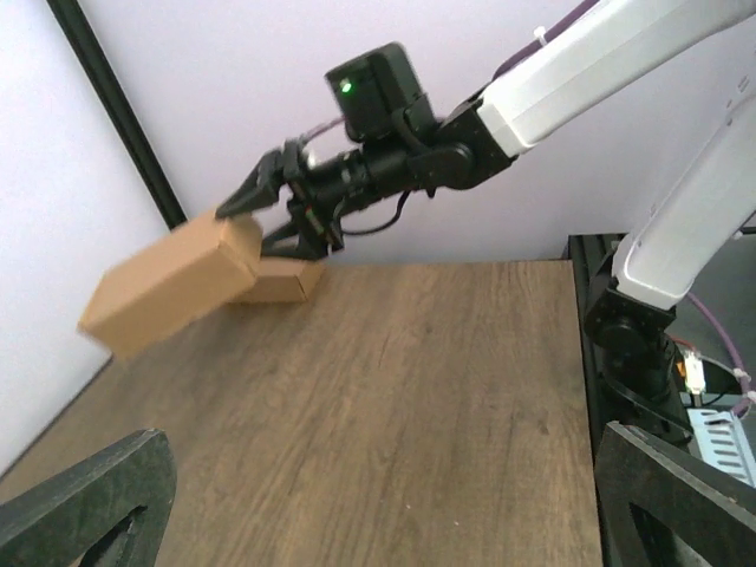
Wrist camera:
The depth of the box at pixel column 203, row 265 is 41.4 centimetres.
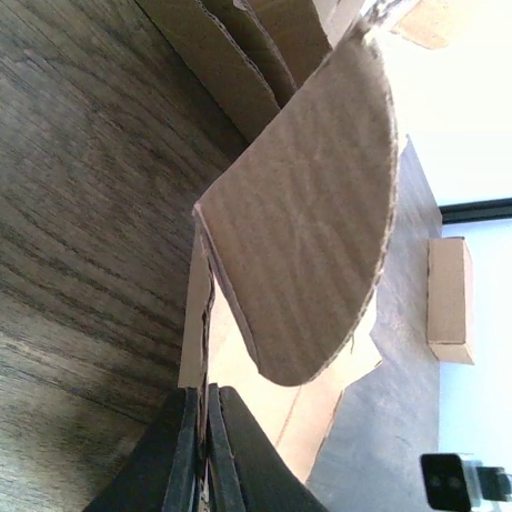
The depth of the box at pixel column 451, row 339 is 64.2 centimetres.
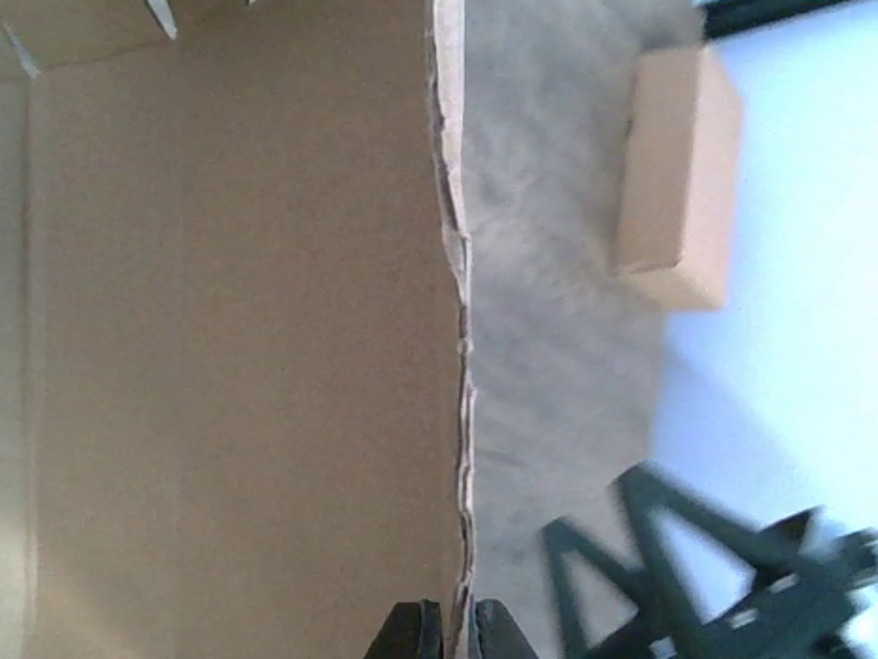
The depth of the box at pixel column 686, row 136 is 54.0 centimetres.
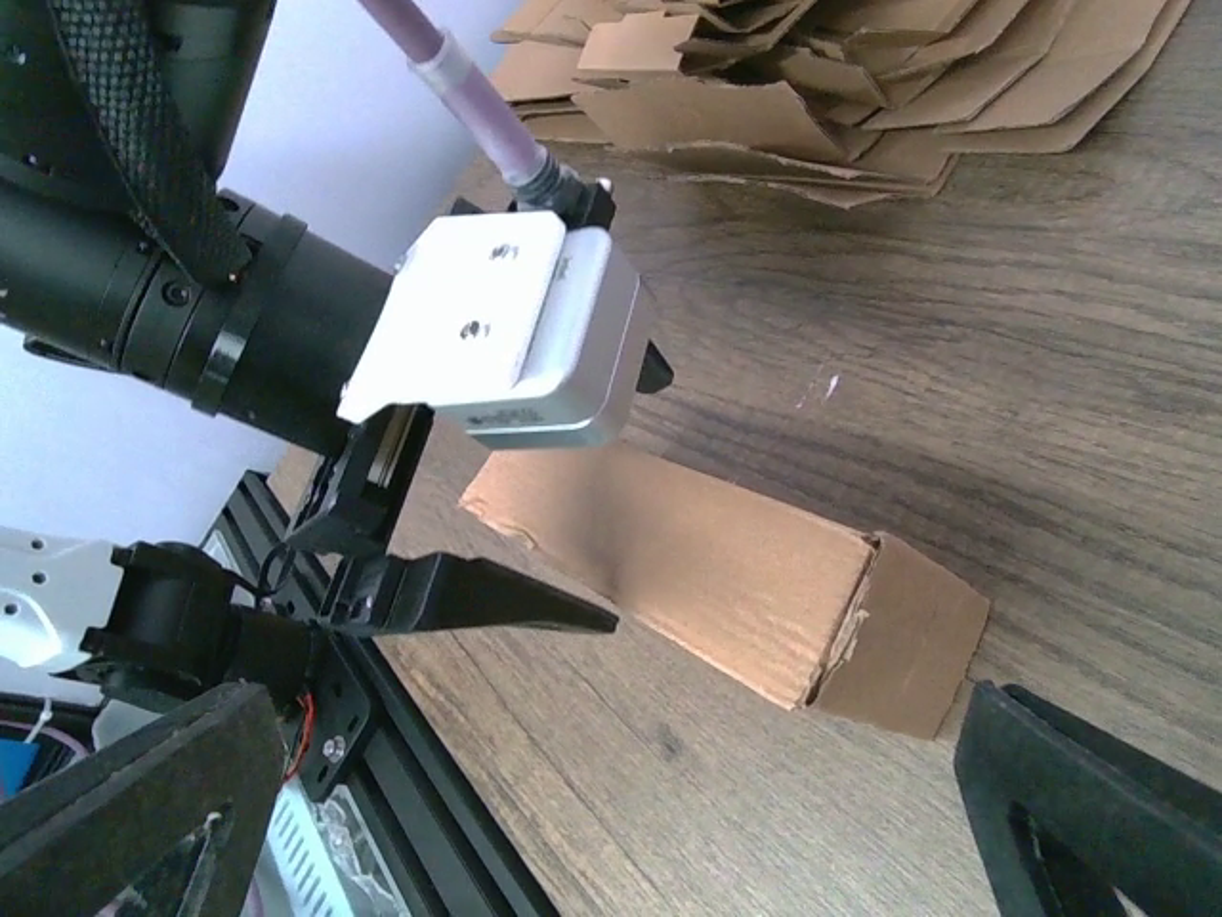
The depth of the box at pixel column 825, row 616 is 19.8 centimetres.
